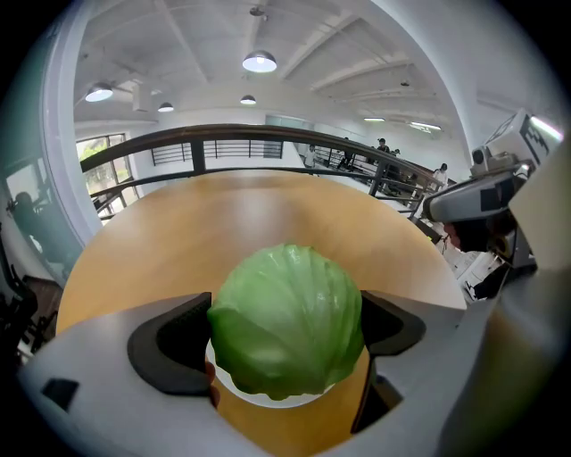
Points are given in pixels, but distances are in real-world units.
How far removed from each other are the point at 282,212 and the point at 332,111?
7.344 metres

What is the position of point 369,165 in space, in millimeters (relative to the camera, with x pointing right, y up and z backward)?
(2708, 1993, -3669)

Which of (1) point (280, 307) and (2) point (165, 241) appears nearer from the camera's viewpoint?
(1) point (280, 307)

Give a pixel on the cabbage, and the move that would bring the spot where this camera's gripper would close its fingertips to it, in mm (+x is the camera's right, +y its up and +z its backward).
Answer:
(285,322), offset (-7, -1, 43)

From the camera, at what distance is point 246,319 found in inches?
2.74

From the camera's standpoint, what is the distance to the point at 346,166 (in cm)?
462.6

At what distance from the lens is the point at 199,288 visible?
150 millimetres

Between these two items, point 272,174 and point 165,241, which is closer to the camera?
point 165,241

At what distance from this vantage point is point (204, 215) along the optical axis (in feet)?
0.950

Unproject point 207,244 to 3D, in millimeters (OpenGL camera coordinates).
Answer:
(-137, -29, -217)

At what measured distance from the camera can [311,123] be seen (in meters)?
5.177

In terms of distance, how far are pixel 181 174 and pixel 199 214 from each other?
0.540 meters

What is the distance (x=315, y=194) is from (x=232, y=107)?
6266 millimetres

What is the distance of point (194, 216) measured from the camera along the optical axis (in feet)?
0.927

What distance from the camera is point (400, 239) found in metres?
0.290

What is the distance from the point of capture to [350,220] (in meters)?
0.336

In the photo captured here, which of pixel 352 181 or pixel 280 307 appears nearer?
pixel 280 307

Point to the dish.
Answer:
(260,399)

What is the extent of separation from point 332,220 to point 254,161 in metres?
5.801
